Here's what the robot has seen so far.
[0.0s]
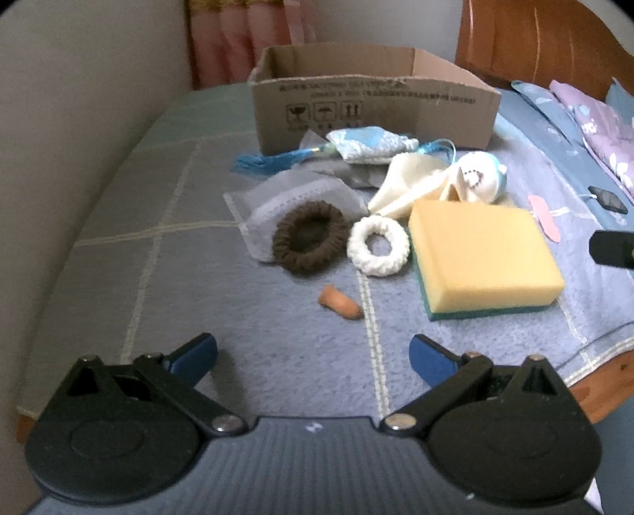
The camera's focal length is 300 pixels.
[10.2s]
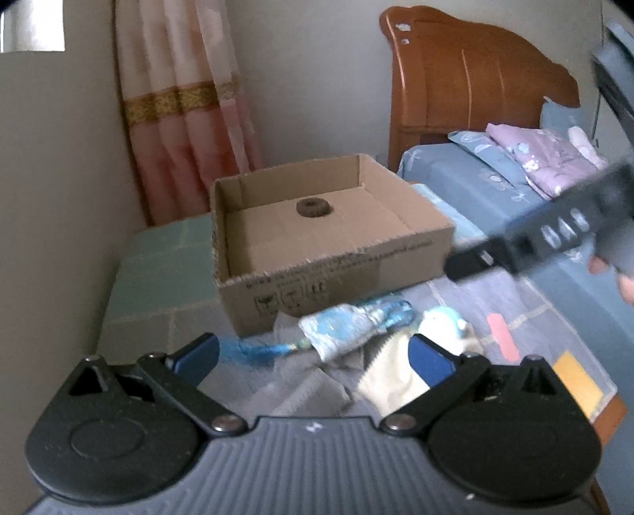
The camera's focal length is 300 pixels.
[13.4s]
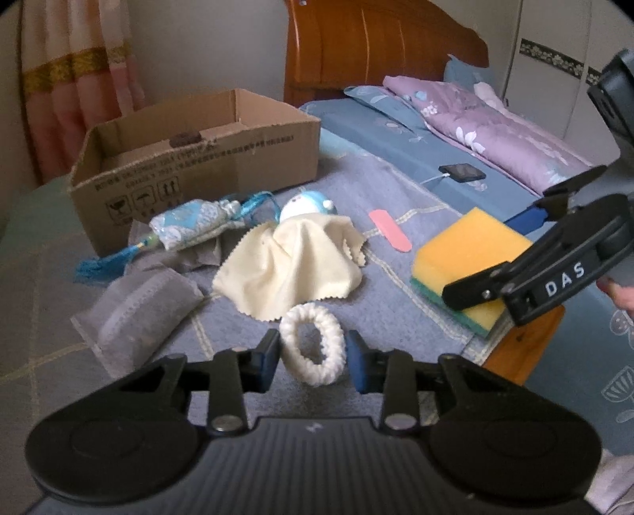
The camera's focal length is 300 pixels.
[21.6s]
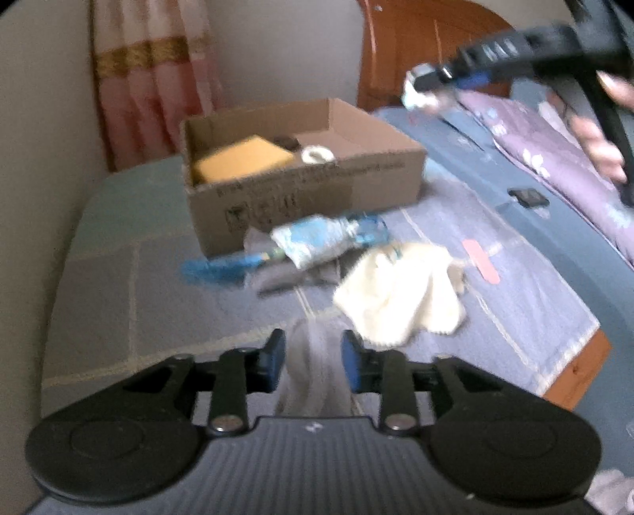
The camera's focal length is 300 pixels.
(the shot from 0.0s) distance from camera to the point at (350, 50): 38.1 cm
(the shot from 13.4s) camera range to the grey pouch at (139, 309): 16.5 cm
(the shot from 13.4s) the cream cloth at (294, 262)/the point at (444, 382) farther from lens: the cream cloth at (294, 262)
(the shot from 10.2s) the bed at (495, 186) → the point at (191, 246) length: 91.0 cm
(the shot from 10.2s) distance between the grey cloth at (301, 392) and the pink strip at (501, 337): 21.8 cm
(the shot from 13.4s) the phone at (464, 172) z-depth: 69.6 cm
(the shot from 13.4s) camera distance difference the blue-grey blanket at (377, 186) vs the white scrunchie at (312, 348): 16.2 cm
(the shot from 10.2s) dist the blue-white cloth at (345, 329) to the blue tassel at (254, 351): 8.7 cm
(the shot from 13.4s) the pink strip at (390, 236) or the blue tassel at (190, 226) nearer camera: the blue tassel
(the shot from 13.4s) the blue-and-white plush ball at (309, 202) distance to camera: 22.9 cm
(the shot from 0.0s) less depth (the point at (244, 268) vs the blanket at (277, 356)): the blanket at (277, 356)
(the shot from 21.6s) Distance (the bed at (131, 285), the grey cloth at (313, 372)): 18.8 cm
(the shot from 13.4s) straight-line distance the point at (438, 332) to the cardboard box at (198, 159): 24.0 cm
